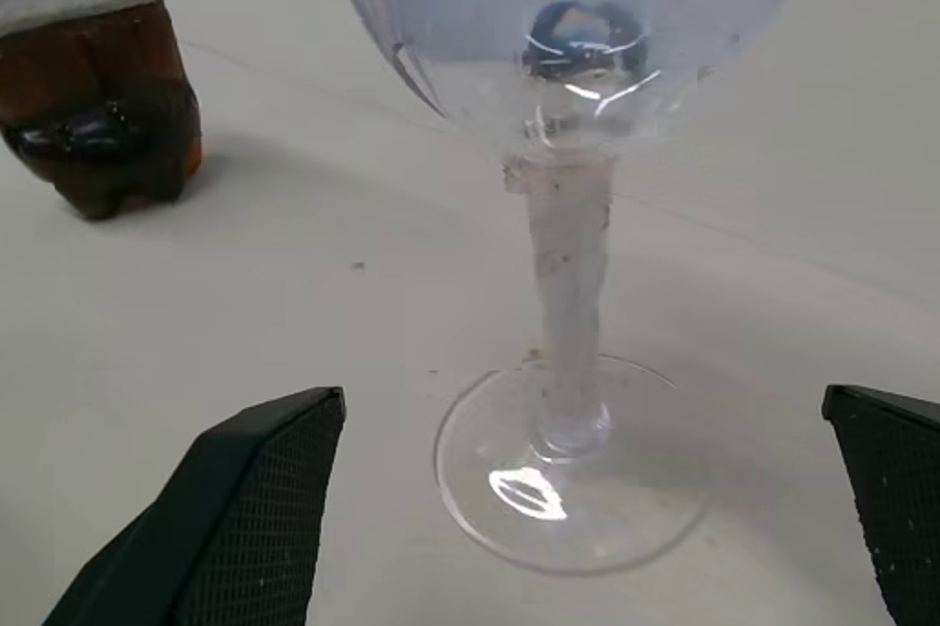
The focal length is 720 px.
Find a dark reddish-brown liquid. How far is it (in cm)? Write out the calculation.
Position in the image: (90, 99)
Opposite edges: (63, 23), (103, 218)
Apparent size = sqrt((103 - 63)^2 + (218 - 23)^2) = 199 px
Real size ≈ 7.5 cm
Depth = focal length * real size / apparent size = 720 * 7.5 / 199 = 27.1 cm
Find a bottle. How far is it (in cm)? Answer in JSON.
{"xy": [61, 39], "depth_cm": 24.4}
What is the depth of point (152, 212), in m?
0.30
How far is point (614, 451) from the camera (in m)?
0.18
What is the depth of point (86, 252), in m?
0.28
